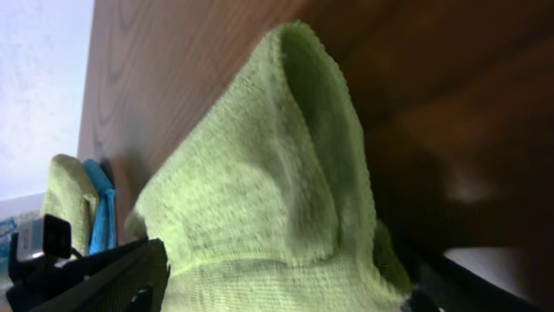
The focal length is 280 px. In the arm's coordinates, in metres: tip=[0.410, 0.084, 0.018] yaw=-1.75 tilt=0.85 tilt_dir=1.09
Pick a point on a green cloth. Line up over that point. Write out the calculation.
Green cloth: at (254, 204)
Spot straight below the gripper: (294, 247)
Gap right in the picture ≈ -0.028 m
Gap up in the picture ≈ 0.006 m
Picture right, in the arm's axes = (cos(yaw), sin(yaw)) = (cos(-1.75), sin(-1.75)) = (-0.178, -0.984)
Picture up, in the arm's axes = (-sin(yaw), cos(yaw)) = (0.984, -0.178)
Move = gap right · picture right + gap up · picture up = -0.028 · (-0.178, -0.984) + 0.006 · (0.984, -0.178) = (0.011, 0.026) m
New position = tip + move = (0.410, 0.084) + (0.011, 0.026) = (0.421, 0.110) m
Length of the move = √(0.011² + 0.026²) = 0.028 m
Lined up before the move (within 0.02 m)? 0.028 ≥ 0.02, so no
